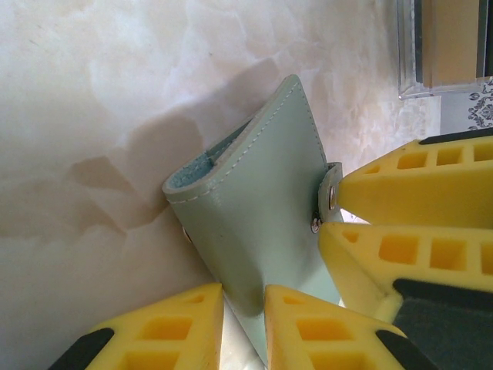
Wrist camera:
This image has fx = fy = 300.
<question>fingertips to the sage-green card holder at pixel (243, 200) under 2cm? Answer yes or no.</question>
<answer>no</answer>
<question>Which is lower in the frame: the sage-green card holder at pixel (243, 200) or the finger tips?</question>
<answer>the finger tips</answer>
